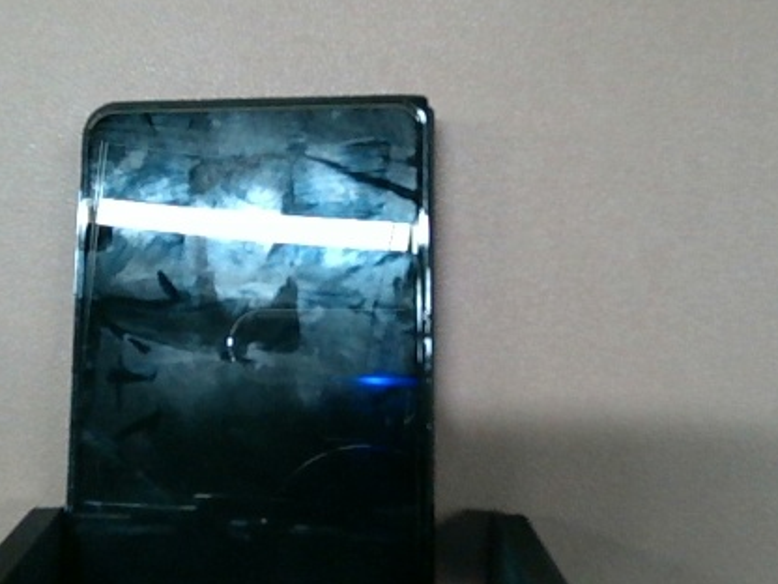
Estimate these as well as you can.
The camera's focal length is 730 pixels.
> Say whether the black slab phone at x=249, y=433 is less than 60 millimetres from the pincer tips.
Yes
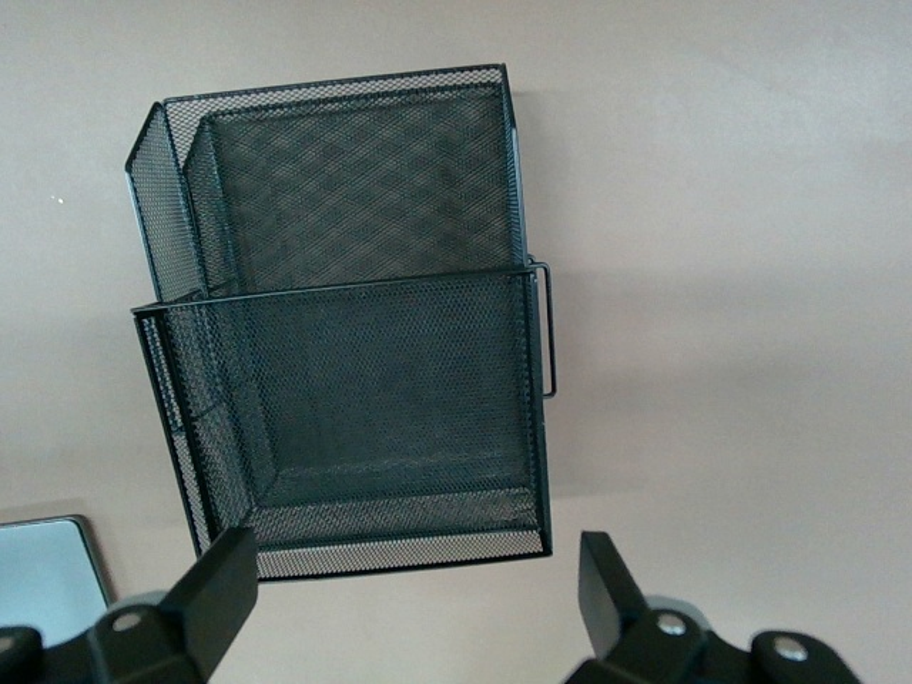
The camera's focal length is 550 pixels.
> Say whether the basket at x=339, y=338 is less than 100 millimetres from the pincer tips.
No
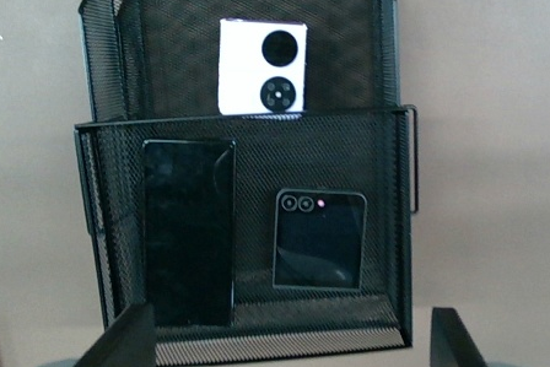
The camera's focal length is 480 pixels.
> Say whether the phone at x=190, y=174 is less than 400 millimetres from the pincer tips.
Yes
